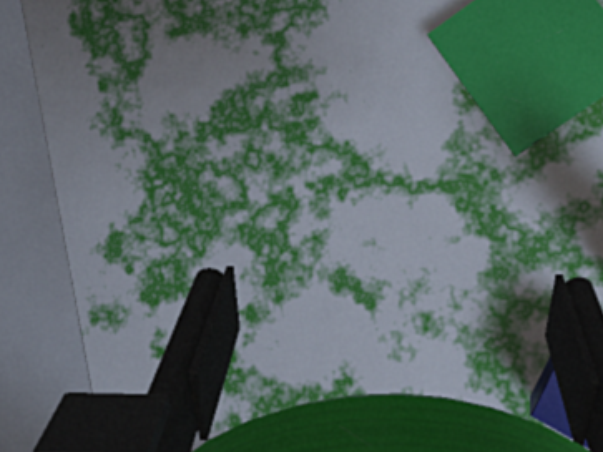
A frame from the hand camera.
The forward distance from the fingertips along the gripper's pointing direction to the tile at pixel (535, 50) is 13.3 centimetres.
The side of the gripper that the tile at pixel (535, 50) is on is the right.
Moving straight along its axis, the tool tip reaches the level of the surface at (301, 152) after 13.2 centimetres.
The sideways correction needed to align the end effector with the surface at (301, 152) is 3.9 centimetres left.
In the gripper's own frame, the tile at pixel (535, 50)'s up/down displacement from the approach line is 0.8 centimetres up.
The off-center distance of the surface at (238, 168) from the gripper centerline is 6.7 centimetres left.
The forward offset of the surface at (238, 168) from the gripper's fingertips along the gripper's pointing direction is 13.3 centimetres.
